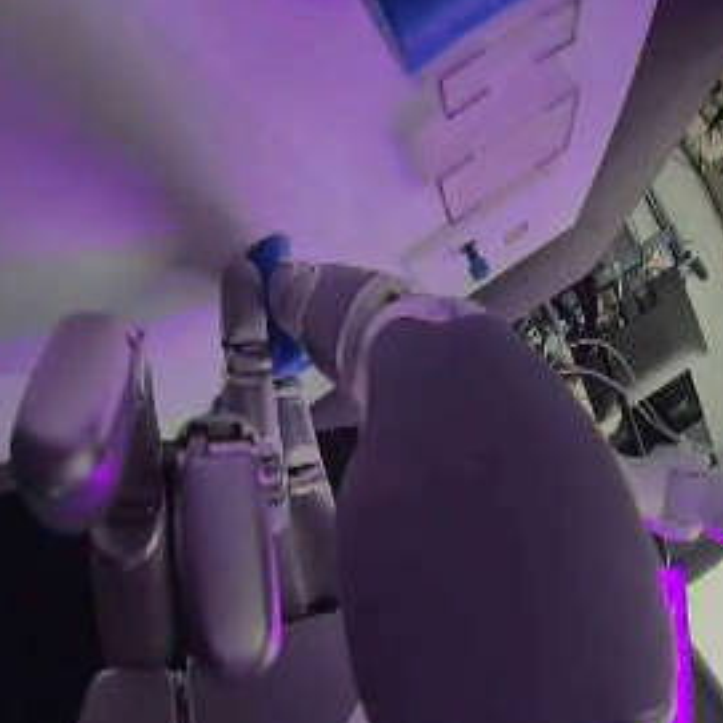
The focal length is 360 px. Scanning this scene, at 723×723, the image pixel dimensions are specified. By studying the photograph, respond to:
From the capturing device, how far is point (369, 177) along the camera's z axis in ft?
0.449

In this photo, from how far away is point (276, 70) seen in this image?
82mm

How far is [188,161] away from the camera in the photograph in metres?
0.090

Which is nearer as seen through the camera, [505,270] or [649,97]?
[649,97]

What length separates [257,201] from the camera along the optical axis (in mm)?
118

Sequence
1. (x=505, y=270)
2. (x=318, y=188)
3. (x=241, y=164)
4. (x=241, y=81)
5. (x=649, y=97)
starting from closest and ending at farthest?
(x=241, y=81) → (x=241, y=164) → (x=318, y=188) → (x=649, y=97) → (x=505, y=270)

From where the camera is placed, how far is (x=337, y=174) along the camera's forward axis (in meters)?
0.127

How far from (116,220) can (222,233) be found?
39mm

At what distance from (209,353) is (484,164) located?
0.510 feet

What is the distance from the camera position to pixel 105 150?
0.233 feet

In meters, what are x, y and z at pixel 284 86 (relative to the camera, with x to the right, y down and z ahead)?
(-0.021, -0.060, 0.087)

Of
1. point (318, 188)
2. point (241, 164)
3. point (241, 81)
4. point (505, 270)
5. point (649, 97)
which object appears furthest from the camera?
point (505, 270)

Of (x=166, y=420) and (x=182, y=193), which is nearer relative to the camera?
(x=182, y=193)

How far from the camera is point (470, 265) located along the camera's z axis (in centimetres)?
22.2

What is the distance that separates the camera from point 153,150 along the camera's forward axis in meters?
0.080

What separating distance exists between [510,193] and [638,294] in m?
1.634

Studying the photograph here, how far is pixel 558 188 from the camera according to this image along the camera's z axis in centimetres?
22.4

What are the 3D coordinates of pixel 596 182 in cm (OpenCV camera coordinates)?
(19.8, -12.6, 25.6)

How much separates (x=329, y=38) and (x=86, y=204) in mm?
73

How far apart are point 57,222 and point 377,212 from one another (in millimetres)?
126

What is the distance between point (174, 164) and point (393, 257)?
5.40 inches

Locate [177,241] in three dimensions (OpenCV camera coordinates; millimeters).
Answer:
(-62, -33, 111)

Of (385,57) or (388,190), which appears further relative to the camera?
(388,190)
